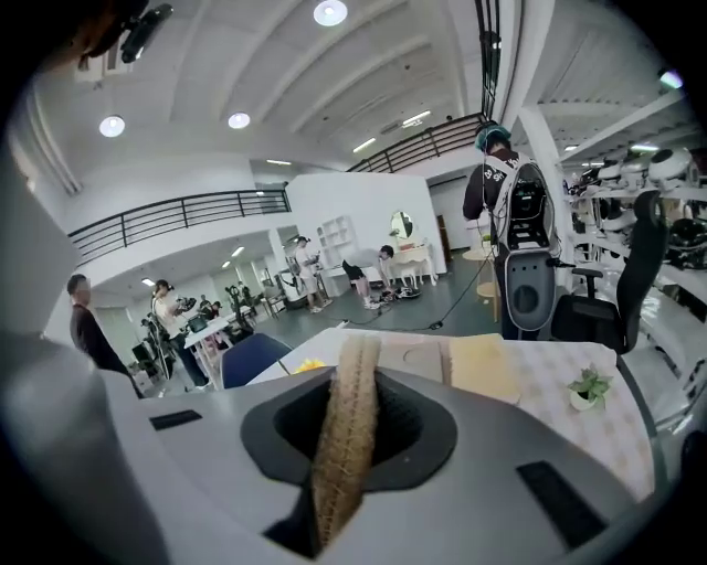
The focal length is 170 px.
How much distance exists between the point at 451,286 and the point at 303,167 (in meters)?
7.216

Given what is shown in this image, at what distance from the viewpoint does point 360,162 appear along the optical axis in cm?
463.5

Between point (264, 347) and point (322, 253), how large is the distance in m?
3.763

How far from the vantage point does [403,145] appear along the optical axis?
4091mm

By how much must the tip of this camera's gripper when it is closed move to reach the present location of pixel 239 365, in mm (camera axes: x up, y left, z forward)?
(-387, 615, 625)

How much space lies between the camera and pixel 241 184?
3.779m

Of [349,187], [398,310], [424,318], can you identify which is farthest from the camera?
[349,187]

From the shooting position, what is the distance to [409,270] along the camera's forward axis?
3.205 m

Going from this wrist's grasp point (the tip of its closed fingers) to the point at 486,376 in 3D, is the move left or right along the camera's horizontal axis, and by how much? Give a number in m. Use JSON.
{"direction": "right", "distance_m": 0.309}

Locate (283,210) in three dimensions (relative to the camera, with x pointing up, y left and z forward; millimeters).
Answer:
(2366, 2324, 4867)

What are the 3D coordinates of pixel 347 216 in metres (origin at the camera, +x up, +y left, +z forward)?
(1.576, 0.194, 3.764)

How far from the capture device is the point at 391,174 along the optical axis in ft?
9.930

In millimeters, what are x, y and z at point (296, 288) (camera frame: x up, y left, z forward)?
(-118, 1400, 3825)

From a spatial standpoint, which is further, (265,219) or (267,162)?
(267,162)

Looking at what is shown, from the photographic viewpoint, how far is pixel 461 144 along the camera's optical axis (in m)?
3.135

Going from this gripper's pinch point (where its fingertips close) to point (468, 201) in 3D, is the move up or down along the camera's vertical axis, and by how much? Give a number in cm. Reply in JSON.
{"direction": "up", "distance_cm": 58.0}

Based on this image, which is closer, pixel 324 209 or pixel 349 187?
pixel 349 187

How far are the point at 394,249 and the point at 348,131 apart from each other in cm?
606.4

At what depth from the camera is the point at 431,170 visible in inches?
144.06

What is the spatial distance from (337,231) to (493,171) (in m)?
3.554

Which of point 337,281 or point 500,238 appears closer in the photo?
point 500,238

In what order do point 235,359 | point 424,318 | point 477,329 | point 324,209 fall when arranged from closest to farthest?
point 235,359, point 477,329, point 424,318, point 324,209

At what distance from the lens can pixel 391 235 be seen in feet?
11.132

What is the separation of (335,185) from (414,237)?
2254mm

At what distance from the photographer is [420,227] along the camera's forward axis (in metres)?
3.123

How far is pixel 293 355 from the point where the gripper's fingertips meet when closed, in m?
0.746

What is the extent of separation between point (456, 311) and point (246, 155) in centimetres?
651.0
